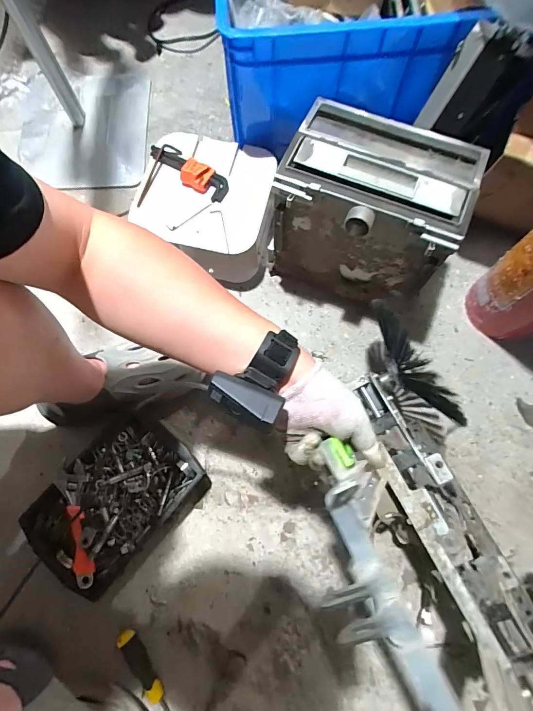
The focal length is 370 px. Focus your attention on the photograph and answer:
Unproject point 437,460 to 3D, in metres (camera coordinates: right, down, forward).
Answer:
(0.244, 0.150, 0.526)

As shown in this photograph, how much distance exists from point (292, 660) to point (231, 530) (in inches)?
8.17

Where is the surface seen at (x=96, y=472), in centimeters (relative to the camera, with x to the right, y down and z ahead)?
(-27.7, 19.0, 60.1)

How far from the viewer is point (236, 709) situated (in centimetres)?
56.4

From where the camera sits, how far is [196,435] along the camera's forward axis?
67.3 cm

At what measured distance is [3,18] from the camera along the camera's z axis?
831 mm

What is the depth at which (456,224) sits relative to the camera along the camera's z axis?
1.616 ft

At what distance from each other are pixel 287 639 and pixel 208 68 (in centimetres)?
125.2

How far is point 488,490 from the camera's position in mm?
641

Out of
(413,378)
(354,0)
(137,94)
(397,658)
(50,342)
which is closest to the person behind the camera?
(50,342)

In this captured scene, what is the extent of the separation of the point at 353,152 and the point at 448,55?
27.5 centimetres

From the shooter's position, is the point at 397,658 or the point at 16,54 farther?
the point at 16,54

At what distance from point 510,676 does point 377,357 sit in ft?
1.520

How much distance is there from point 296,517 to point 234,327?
42.7 cm

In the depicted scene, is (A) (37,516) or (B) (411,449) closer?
(B) (411,449)

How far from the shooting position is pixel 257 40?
540 millimetres

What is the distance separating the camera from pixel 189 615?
1.964ft

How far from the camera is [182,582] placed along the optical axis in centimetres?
61.2

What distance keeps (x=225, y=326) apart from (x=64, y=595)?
56.4 centimetres

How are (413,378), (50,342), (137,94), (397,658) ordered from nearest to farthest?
(50,342)
(413,378)
(397,658)
(137,94)

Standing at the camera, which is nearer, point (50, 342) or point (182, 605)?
point (50, 342)

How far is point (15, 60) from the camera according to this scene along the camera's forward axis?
89.0cm

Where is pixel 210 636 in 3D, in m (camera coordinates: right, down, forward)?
(-0.090, 0.448, 0.590)
